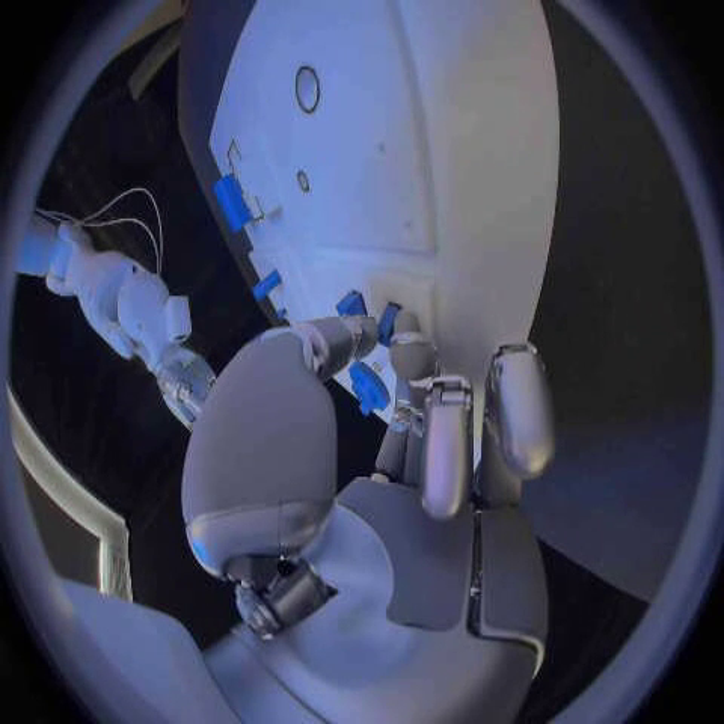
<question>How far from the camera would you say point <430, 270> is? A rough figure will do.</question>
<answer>About 10 cm from the camera.</answer>
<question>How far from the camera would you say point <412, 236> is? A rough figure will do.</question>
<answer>About 9 cm from the camera.</answer>
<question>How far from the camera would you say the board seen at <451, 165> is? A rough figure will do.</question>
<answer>About 6 cm from the camera.</answer>
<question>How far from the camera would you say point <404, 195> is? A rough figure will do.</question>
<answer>About 8 cm from the camera.</answer>
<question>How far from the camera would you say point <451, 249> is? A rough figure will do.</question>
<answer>About 8 cm from the camera.</answer>
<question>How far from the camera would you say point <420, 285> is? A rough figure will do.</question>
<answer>About 11 cm from the camera.</answer>
